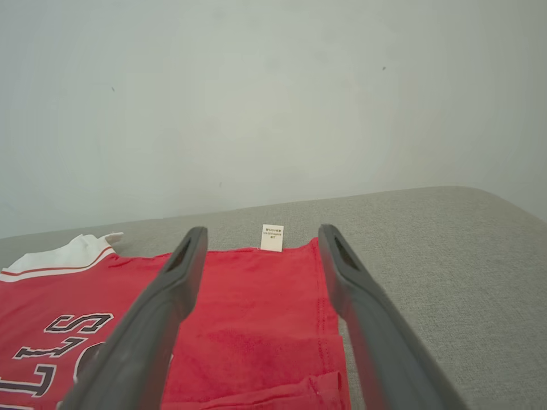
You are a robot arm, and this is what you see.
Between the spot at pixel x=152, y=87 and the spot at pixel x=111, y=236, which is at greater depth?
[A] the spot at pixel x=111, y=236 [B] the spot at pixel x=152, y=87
B
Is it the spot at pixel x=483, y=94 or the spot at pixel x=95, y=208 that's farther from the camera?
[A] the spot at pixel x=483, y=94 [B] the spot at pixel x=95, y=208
B
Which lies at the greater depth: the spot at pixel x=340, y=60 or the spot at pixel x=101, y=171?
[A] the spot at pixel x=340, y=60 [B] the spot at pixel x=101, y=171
B
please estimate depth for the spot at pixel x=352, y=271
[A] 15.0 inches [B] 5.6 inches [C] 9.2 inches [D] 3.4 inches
D
